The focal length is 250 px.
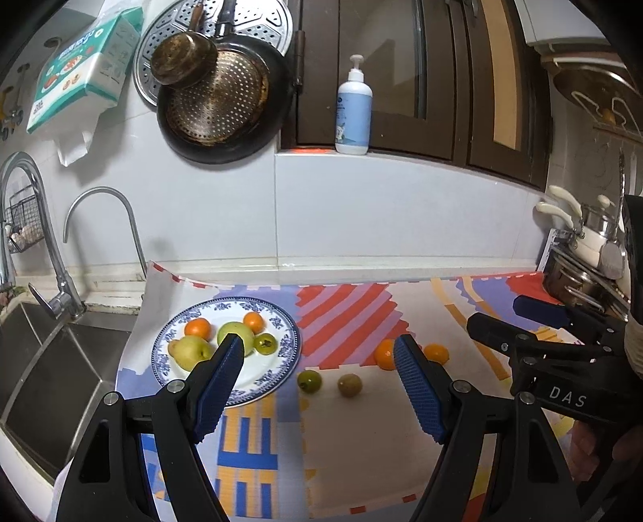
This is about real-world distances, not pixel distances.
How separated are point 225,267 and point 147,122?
1.053 feet

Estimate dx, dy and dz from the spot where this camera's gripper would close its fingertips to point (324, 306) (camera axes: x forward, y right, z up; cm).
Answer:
(29.5, 1.0, -2.4)

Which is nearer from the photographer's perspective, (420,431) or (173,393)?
(173,393)

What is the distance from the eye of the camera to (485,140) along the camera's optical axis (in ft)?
1.385

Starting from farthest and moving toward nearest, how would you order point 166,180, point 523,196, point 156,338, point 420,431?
point 523,196, point 166,180, point 156,338, point 420,431

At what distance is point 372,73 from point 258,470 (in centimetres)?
64.3

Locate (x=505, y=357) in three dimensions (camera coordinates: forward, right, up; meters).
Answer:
(0.301, 0.304, -0.137)

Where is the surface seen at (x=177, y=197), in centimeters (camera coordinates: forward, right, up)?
(37.6, -25.4, 13.5)

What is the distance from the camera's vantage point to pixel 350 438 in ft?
0.713

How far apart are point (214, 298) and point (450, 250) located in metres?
0.488

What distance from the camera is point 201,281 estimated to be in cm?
44.3

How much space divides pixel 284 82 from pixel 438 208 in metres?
0.358

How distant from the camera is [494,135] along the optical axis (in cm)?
41.5

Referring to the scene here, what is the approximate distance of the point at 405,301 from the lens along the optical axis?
1.451ft

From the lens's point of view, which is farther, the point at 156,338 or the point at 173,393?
the point at 156,338

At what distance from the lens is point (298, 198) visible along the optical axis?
404 mm

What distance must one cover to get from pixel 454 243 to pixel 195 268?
0.536m

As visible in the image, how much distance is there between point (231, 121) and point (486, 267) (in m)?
0.605

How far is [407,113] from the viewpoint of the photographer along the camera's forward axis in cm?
40.9

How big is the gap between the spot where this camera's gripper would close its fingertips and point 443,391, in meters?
0.074

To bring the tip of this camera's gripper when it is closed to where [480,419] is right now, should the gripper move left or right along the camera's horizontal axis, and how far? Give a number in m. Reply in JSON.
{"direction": "right", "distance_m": 0.050}

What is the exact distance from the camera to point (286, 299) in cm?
43.6

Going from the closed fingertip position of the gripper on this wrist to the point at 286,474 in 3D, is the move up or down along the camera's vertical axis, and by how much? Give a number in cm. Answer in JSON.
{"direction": "down", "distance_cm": 15.9}

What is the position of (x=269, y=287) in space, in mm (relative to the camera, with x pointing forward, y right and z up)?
(455, -92, -28)

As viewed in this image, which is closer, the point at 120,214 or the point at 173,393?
the point at 173,393

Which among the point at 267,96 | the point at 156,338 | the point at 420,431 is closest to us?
the point at 420,431

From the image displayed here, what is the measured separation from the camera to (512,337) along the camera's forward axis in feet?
0.336
